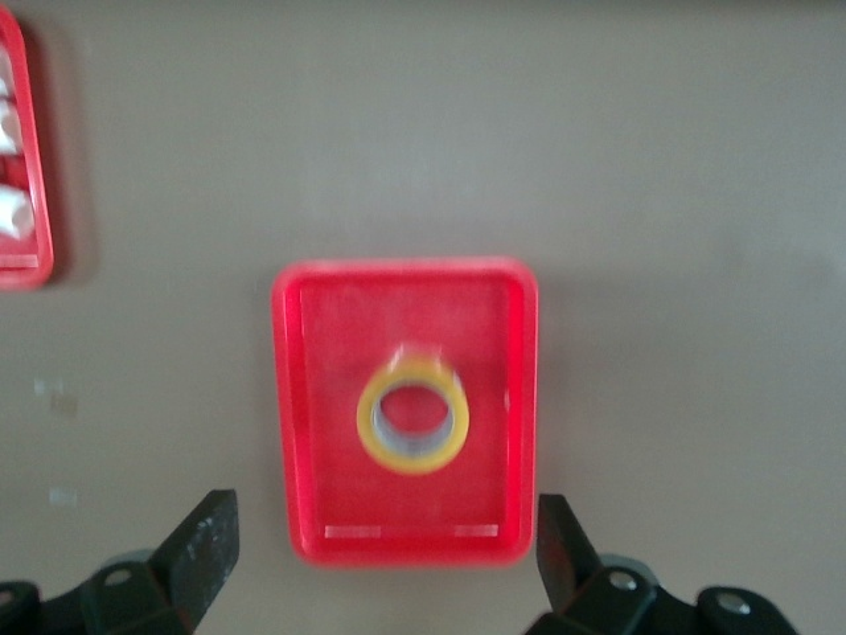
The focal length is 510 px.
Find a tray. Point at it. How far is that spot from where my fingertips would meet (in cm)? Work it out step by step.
Where the fingertips would meet: pixel (392, 506), depth ~ 16.4 cm
Tray: pixel (306, 398), depth ~ 55.4 cm
Forward = object depth - fingertip depth = 55.4 - 16.4 = 39.0 cm
Right of the fingertips ~ -12.0 cm
Down from the fingertips ~ 2.6 cm
Total distance = sqrt(forward**2 + right**2 + down**2) = sqrt(39.0**2 + (-12.0)**2 + 2.6**2) = 40.9 cm
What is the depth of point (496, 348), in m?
0.544
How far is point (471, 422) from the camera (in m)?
0.560
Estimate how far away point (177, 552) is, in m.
0.117
